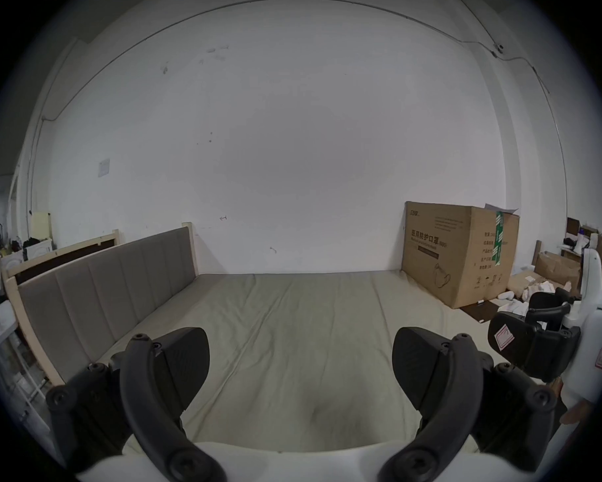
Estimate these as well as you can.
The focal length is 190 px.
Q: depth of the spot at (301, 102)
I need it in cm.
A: About 103.4 centimeters from the camera.
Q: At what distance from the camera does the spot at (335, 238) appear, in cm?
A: 121.6 centimeters from the camera.
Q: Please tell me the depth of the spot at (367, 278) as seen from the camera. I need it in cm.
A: It's about 112.0 centimeters away.
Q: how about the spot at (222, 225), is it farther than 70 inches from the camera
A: no
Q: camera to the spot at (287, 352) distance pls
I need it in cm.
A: Roughly 53.0 centimeters.
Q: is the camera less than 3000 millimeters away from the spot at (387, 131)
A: yes
